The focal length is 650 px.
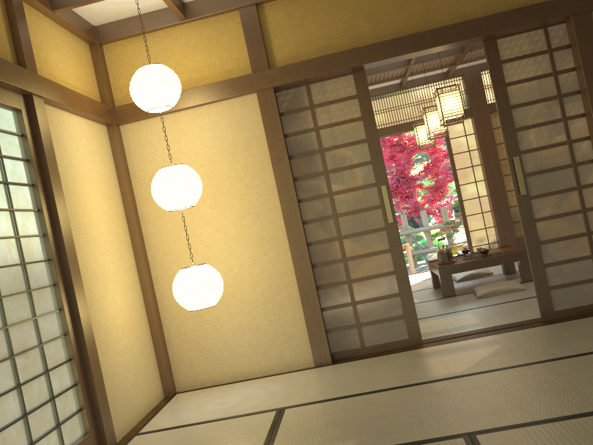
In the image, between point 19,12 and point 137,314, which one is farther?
point 137,314

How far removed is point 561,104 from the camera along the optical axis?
16.7 ft

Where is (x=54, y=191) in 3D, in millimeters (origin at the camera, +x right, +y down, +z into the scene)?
(-1463, -186, 3890)

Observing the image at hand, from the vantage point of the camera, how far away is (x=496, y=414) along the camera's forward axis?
3.21m

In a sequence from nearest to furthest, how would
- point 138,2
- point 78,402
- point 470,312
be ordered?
point 78,402, point 138,2, point 470,312

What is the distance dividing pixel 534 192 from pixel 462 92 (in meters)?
5.52

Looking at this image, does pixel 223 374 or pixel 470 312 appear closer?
pixel 223 374

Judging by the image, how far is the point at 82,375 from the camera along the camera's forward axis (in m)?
3.82

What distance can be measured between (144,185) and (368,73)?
4.51 m

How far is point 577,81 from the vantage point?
5099mm

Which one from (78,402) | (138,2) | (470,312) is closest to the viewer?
(78,402)

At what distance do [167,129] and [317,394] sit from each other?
7.97 ft

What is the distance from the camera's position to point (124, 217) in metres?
5.16

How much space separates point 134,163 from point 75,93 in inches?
35.8

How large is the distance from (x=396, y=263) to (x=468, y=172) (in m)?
5.65

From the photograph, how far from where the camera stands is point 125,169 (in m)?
5.20

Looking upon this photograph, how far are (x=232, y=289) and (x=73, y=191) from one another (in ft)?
5.03

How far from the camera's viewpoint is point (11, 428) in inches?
120

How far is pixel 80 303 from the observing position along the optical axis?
391 centimetres

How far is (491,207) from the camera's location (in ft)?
33.6

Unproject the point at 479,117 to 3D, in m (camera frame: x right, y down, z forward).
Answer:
(2.82, -1.62, 10.19)

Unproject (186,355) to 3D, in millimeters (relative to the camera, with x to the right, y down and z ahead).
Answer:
(-897, 1088, 5252)

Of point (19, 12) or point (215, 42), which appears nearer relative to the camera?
point (19, 12)
